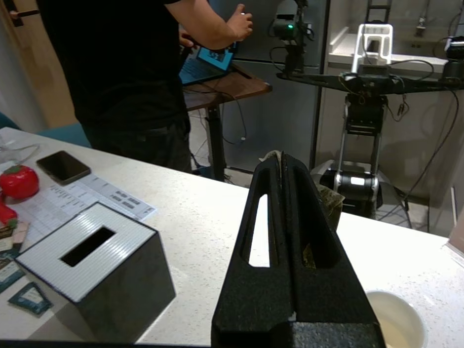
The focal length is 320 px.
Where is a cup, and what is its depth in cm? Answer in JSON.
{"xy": [403, 327], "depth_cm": 39.2}
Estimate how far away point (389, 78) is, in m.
1.168
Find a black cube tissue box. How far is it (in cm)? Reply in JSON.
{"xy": [96, 265], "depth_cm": 40.1}
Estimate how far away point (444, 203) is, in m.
1.404
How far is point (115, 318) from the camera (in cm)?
41.9
